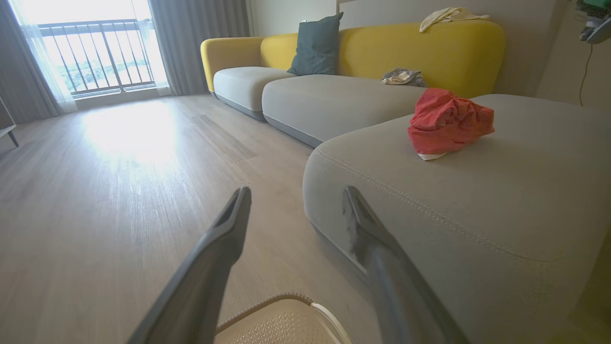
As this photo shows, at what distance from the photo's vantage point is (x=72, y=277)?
0.687 meters

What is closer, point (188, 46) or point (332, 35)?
point (332, 35)

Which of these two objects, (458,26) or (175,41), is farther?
(175,41)

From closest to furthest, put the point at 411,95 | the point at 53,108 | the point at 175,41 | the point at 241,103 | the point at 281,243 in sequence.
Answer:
the point at 281,243 → the point at 411,95 → the point at 241,103 → the point at 53,108 → the point at 175,41

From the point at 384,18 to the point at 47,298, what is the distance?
7.248 ft

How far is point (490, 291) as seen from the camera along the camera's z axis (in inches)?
12.40

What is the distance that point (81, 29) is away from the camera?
8.174ft

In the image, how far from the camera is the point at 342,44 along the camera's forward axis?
1696 millimetres

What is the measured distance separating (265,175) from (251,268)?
0.554m

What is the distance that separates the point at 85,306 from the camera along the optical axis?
0.605 m

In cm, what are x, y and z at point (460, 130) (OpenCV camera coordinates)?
(32.7, -7.2, 48.3)

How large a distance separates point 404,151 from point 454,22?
110.3cm

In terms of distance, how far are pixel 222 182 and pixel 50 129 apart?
2213mm

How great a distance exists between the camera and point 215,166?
129.8 cm

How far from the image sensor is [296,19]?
8.394 ft

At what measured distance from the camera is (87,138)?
5.850ft

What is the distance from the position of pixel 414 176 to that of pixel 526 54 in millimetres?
1212

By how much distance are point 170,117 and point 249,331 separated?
2.240 meters

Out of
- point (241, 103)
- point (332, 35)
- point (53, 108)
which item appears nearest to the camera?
point (332, 35)

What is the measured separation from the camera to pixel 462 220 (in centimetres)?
35.4

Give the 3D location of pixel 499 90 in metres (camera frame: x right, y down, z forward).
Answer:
(1.046, -0.398, 1.219)

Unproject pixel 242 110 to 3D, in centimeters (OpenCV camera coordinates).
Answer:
(-54.9, -48.8, 211.3)
